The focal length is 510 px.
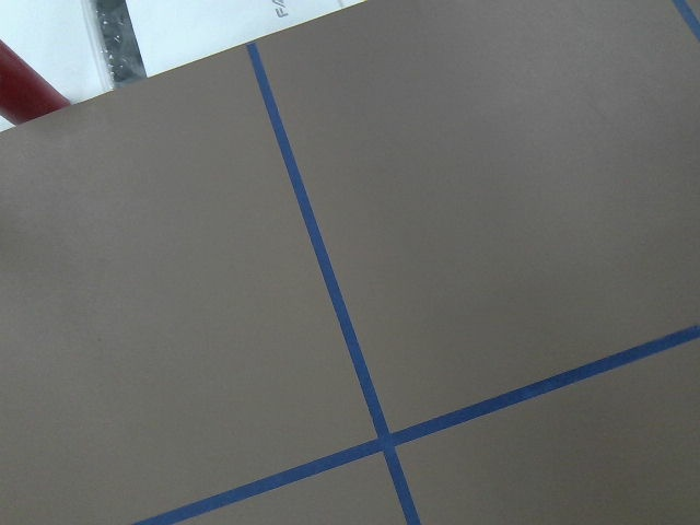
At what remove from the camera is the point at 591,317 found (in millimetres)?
413

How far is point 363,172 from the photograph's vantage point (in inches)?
18.28

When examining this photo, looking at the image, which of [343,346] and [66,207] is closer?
[343,346]

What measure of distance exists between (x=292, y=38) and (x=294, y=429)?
37.2cm

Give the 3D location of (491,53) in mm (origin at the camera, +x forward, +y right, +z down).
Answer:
(482, 134, -202)

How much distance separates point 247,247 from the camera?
0.456 m

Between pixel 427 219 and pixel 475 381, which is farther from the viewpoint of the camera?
pixel 427 219

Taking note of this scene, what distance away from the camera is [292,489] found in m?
0.402

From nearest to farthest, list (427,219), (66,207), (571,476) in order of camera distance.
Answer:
1. (571,476)
2. (427,219)
3. (66,207)

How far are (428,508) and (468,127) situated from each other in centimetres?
32.5

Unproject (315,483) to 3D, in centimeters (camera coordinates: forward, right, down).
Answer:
(40.1, -2.8, 17.2)

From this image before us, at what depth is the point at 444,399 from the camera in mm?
408

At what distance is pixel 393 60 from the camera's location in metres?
0.490

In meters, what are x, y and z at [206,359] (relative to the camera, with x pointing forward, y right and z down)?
(0.434, -0.123, 0.080)

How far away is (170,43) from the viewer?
638mm

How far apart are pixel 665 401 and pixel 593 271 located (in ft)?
0.370

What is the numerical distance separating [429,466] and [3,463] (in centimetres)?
35.7

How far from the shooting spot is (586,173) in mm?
444

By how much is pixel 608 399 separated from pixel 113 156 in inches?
19.26

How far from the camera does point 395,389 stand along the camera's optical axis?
1.356 ft

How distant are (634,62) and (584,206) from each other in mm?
152

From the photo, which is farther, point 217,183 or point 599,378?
point 217,183

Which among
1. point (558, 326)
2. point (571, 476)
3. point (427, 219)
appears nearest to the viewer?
point (571, 476)
